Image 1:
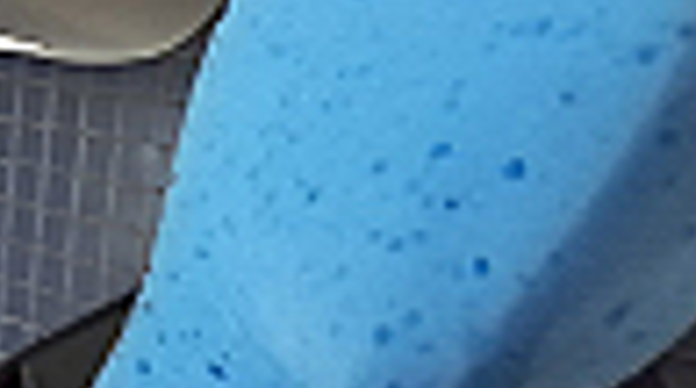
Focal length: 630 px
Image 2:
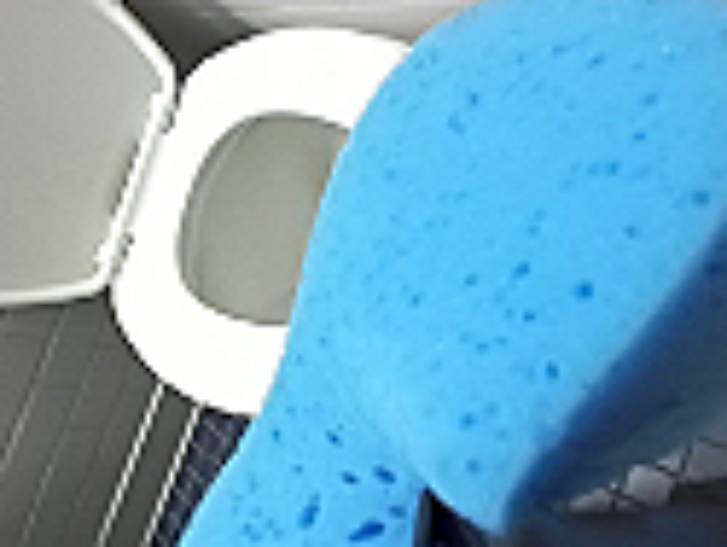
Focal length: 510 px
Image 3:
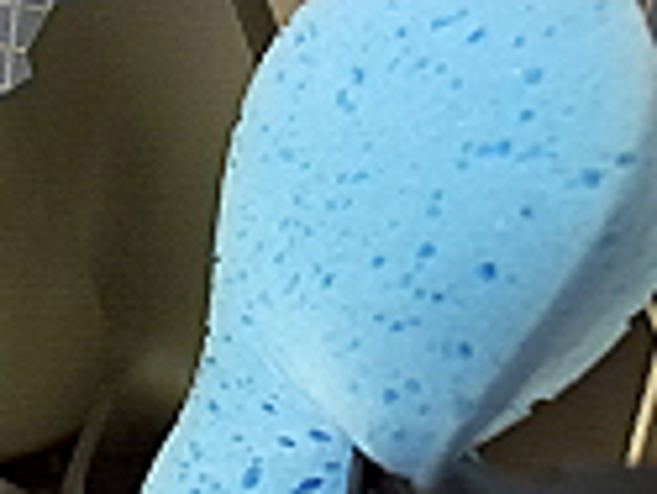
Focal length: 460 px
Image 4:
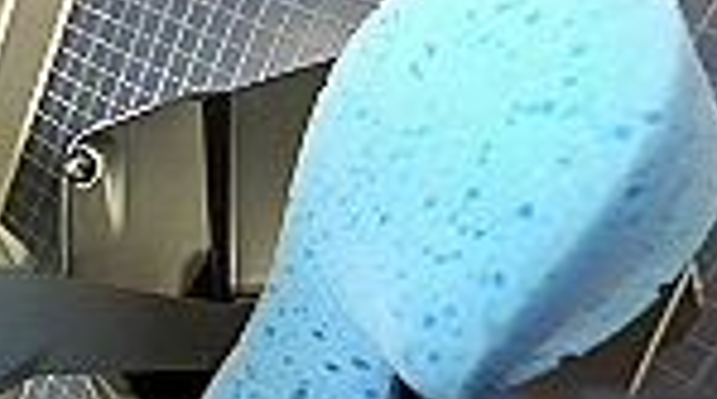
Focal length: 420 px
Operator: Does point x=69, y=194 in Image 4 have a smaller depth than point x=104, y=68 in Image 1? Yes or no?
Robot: Yes
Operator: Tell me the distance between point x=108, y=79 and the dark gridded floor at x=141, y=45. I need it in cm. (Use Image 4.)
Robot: 11 cm
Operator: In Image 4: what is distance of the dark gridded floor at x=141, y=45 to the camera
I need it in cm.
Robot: 86 cm
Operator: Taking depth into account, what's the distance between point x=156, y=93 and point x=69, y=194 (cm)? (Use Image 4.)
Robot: 38 cm
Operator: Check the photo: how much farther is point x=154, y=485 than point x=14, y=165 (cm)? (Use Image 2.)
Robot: 52 cm
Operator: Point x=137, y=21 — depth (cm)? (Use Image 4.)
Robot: 86 cm
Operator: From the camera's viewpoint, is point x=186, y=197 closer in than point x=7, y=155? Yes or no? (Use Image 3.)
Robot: Yes
